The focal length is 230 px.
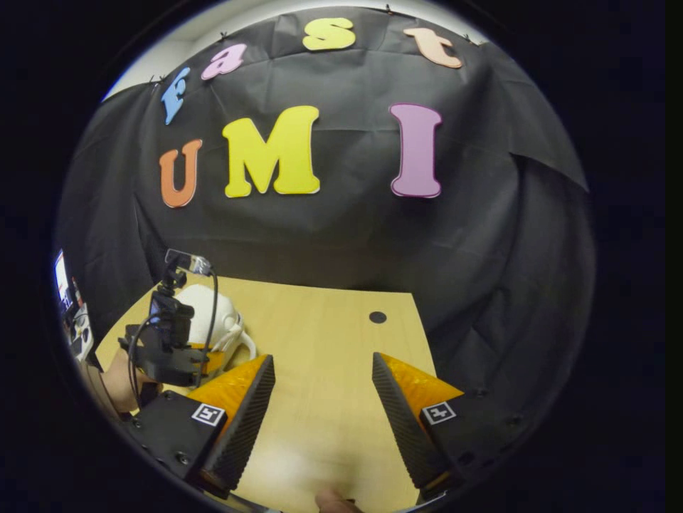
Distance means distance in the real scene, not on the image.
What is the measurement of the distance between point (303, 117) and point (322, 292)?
717mm

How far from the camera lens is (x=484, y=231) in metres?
0.74

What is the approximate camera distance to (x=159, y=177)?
2.467ft

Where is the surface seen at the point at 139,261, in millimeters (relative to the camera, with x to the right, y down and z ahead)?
(-1244, 24, 953)

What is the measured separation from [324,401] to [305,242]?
565 mm

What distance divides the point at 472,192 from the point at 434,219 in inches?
7.82

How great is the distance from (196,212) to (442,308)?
1.19 meters

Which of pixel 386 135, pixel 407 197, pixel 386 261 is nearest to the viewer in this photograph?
pixel 386 135

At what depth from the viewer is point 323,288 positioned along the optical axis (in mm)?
868

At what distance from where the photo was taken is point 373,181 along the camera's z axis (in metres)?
0.64

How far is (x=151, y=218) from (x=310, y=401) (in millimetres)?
1240

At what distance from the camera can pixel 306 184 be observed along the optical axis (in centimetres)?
66.7

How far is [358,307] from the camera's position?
771 millimetres

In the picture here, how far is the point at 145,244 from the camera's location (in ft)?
3.14

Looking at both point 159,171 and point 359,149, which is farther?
point 159,171

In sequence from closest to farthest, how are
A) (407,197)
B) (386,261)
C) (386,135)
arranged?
(386,135) → (407,197) → (386,261)

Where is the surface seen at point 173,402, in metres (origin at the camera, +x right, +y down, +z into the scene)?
(-0.072, 0.073, 0.054)

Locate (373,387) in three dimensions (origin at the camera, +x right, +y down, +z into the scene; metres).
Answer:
(0.083, 0.357, 0.450)

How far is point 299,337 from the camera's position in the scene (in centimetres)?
60.4

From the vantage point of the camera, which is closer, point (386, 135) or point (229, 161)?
point (386, 135)

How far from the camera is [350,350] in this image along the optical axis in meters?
0.57

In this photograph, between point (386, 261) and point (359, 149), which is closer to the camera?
point (359, 149)

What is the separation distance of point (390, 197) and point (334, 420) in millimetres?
700
